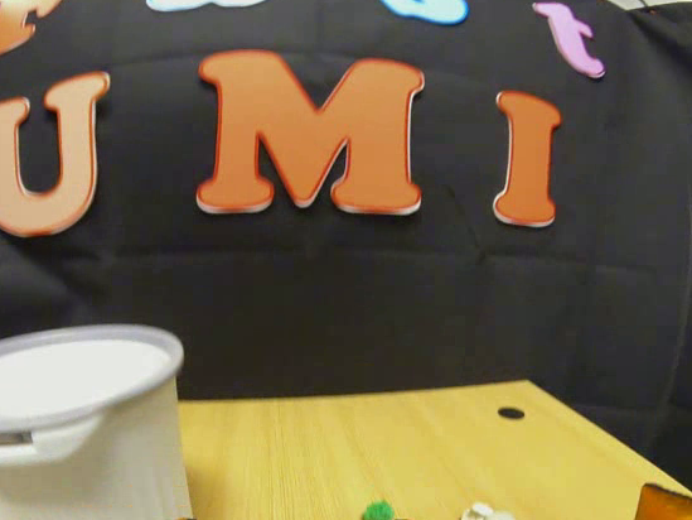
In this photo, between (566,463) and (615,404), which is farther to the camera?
(615,404)

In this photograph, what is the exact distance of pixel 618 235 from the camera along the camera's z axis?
72.3 cm

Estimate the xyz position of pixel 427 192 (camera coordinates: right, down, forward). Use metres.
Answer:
(0.131, -0.125, 0.630)

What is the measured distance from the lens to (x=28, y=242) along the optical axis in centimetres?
50.7

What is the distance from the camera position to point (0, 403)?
0.785ft

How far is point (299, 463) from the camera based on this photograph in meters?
0.47

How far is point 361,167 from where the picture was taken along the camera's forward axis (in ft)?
1.95

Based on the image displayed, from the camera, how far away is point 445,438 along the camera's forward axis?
539 millimetres

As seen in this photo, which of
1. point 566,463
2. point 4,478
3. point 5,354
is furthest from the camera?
point 566,463

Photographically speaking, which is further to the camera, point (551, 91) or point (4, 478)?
point (551, 91)

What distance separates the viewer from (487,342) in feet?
2.33

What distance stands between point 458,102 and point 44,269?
740 millimetres

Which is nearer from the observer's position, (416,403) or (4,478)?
(4,478)

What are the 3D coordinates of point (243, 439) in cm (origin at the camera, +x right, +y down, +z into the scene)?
(-14.8, 29.7, 52.2)

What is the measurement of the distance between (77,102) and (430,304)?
686 millimetres

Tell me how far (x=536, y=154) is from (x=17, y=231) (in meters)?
0.89

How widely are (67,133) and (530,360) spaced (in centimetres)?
94.8

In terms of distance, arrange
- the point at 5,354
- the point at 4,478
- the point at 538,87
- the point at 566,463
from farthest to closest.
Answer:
the point at 538,87 → the point at 566,463 → the point at 5,354 → the point at 4,478

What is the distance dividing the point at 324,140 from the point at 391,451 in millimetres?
516

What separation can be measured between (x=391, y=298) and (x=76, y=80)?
65.8cm

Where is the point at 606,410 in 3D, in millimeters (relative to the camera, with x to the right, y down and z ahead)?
(651, 360, 766)

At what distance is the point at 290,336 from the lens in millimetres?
634

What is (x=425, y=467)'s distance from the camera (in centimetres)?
46.2
